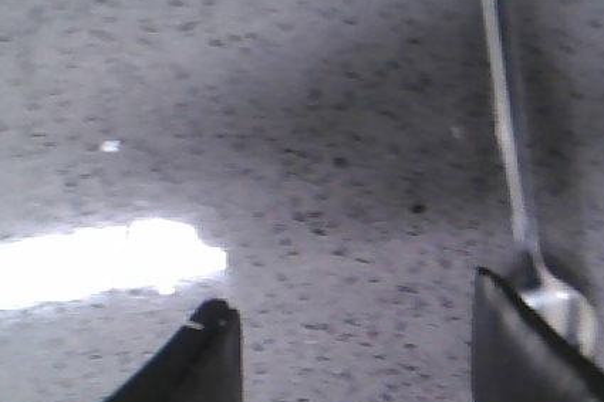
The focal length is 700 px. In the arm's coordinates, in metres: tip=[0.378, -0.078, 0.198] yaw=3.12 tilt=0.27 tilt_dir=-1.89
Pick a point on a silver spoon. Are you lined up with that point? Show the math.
Silver spoon: at (566, 308)
Spot straight below the gripper: (338, 237)
Gap right in the picture ≈ 0.070 m
Gap up in the picture ≈ -0.027 m
Picture right, in the arm's axes = (cos(yaw), sin(yaw)) = (cos(3.12), sin(3.12)) = (-1.000, 0.022)
Picture up, in the arm's axes = (-sin(yaw), cos(yaw)) = (-0.022, -1.000)
Move = gap right × picture right + gap up × picture up = 0.070 × (-1.000, 0.022) + (-0.027) × (-0.022, -1.000) = (-0.069, 0.029) m
Target = tip + move = (0.378, -0.078) + (-0.069, 0.029) = (0.309, -0.049) m
Length of the move = √((-0.069)² + 0.029²) = 0.075 m
Lined up (within 0.02 m)? 0.075 ≥ 0.02, so no
